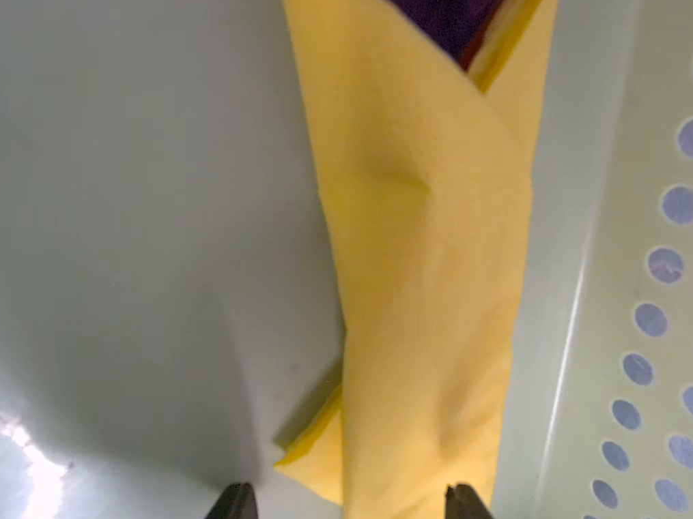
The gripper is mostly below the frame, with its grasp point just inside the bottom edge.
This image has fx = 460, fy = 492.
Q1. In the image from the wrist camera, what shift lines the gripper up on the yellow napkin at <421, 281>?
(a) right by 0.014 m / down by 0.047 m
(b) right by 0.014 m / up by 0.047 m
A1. (b) right by 0.014 m / up by 0.047 m

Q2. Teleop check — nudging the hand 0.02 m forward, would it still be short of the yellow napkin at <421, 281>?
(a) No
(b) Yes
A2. (a) No

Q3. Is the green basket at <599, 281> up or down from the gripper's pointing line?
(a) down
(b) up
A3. (b) up

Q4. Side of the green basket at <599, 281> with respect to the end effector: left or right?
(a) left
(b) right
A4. (b) right

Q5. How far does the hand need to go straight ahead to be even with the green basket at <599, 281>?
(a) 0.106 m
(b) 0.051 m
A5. (b) 0.051 m

